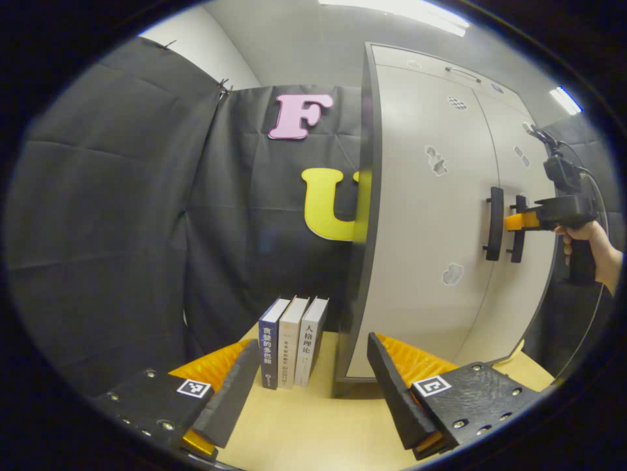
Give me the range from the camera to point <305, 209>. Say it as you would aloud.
Thirty-three inches
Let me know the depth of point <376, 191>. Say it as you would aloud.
Thirteen inches
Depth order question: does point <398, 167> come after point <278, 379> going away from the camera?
No
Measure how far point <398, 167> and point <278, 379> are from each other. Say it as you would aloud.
Twenty-five inches
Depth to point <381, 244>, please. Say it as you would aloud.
Fourteen inches
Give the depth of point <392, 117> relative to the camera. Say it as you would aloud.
Thirteen inches
